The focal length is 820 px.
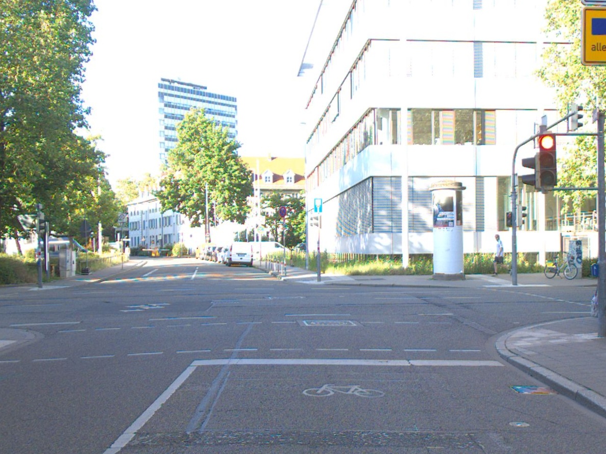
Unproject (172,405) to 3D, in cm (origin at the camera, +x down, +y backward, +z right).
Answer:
(169, -820, -129)

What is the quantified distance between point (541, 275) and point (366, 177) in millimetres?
14169

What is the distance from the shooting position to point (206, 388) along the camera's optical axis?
923cm

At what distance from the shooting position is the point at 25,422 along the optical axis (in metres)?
7.83

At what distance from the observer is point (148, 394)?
29.6ft

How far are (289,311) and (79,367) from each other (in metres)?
8.15

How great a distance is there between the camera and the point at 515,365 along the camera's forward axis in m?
11.1

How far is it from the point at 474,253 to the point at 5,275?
22310mm

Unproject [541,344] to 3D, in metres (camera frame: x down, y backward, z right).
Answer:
(1.77, -12.79, 3.79)

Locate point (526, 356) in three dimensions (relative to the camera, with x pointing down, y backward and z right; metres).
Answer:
(1.76, -11.53, 3.20)

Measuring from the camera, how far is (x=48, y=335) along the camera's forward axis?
16.4m

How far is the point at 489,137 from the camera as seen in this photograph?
47.7 meters

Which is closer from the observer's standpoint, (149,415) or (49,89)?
(149,415)

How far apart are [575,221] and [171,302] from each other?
29.7 meters

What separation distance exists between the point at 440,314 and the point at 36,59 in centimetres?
2118

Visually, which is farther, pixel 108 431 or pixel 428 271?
pixel 428 271

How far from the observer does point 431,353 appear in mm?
12179

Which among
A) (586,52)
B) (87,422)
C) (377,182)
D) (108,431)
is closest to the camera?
(108,431)

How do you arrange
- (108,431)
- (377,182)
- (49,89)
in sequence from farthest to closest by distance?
1. (377,182)
2. (49,89)
3. (108,431)

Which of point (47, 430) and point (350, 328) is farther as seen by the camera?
point (350, 328)

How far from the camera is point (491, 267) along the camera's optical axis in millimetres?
40226

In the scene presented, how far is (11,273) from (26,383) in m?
28.1

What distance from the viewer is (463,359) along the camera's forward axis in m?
11.5
